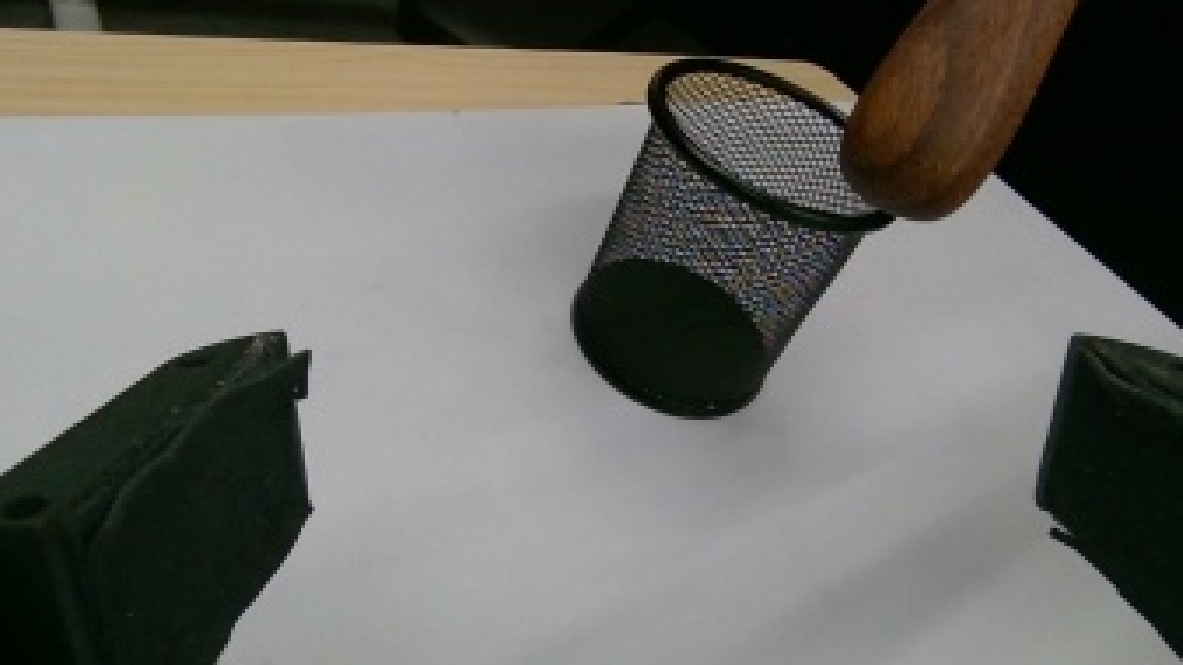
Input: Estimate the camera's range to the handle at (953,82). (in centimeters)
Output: 14.4 cm, roughly.
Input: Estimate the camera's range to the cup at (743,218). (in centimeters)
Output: 22.2 cm, roughly.
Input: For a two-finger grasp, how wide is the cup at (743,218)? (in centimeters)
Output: Somewhere near 7.4 cm.
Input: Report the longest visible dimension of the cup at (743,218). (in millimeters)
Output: Around 126 mm long.
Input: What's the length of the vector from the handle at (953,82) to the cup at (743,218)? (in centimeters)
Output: Straight line: 8.4 cm.
